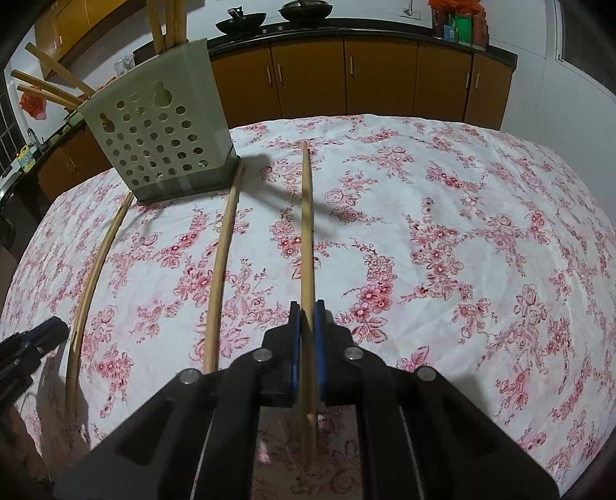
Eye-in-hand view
The spot at (x=214, y=170) and the single chopstick at (x=307, y=231): which one is nearer to the camera?
=> Closer: the single chopstick at (x=307, y=231)
Determine the additional camera distance of the loose chopstick at (x=221, y=269) over the spot at (x=187, y=345). Report lengths in mm.
=> Roughly 30 millimeters.
Guess how far the pink floral cloth at (x=462, y=231) is from the lens. Report lengths in mm.
=> About 156 millimeters.
Which is closer to the camera if you compare the spot at (x=179, y=327) and the spot at (x=222, y=247)?
=> It's the spot at (x=179, y=327).
How far is the spot at (x=474, y=287) from me, looking through this camera in mm?
=> The camera is 126 millimeters from the spot at (x=474, y=287).
Depth estimate for the spot at (x=392, y=204), please. Report lengths in mm.
=> The camera is 180 millimeters from the spot at (x=392, y=204).
What distance separates the spot at (x=362, y=187) from the camera in mm?
=> Looks like 196 millimeters.
